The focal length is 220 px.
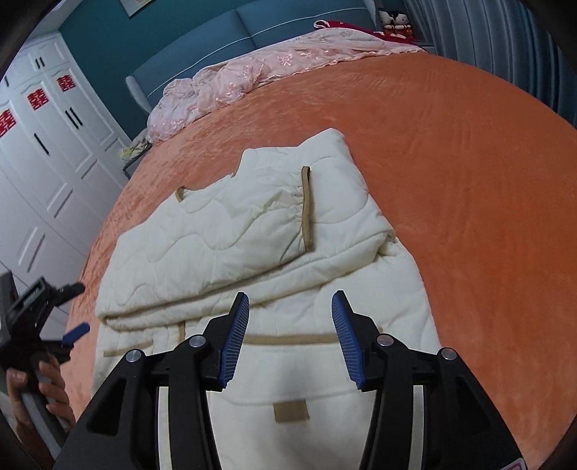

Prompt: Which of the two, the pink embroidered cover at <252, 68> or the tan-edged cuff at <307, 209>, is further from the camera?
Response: the pink embroidered cover

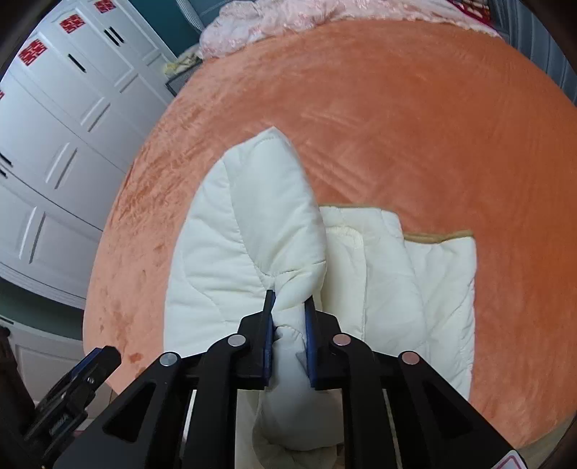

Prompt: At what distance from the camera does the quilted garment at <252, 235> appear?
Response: about 14.4 cm

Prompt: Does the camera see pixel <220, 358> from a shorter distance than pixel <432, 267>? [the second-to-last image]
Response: yes

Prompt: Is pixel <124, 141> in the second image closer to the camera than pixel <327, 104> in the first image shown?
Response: no

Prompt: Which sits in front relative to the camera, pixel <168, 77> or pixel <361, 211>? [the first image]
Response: pixel <361, 211>

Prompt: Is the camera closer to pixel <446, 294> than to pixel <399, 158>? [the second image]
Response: yes

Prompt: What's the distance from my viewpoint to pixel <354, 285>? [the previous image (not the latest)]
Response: about 17.6 cm

